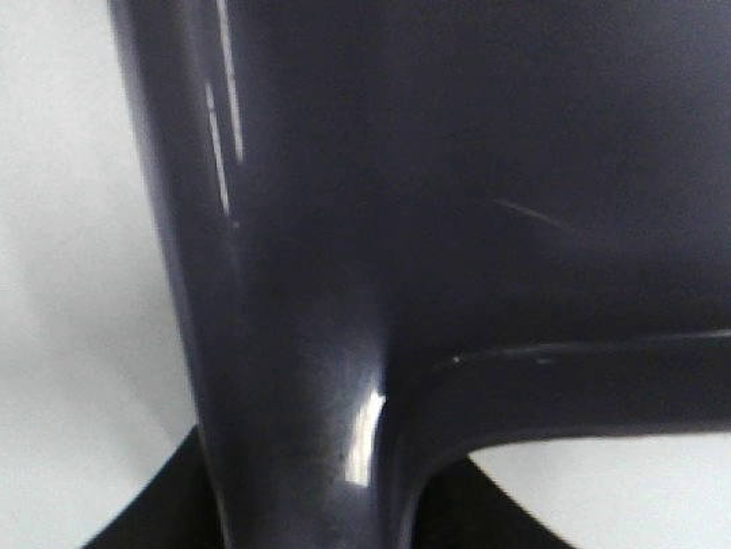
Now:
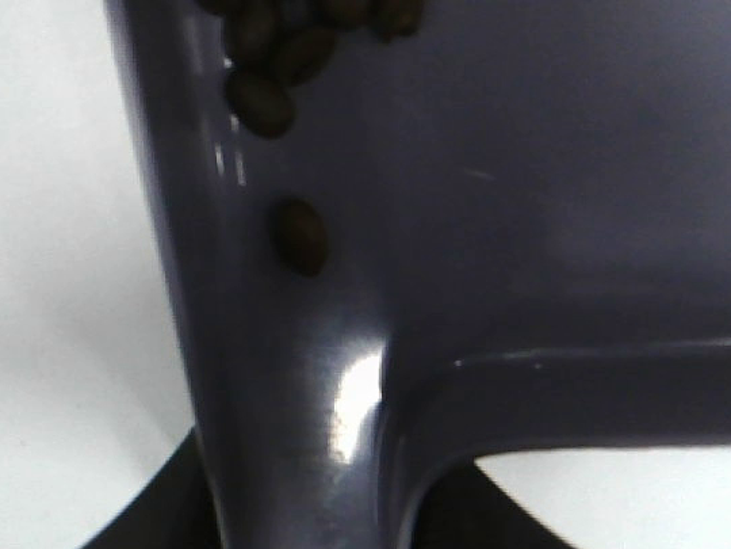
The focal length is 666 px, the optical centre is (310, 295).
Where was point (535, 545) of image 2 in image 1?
on the gripper
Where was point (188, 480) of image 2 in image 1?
on the gripper
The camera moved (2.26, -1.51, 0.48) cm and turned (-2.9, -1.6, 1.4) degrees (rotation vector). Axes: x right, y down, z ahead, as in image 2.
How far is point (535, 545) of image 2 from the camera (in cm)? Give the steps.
Same point in image 1: it moves with the camera, so can't triangulate
Estimated depth ≈ 7.9 cm
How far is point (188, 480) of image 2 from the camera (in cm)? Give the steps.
Same point in image 1: it moves with the camera, so can't triangulate
Estimated depth ≈ 9.5 cm
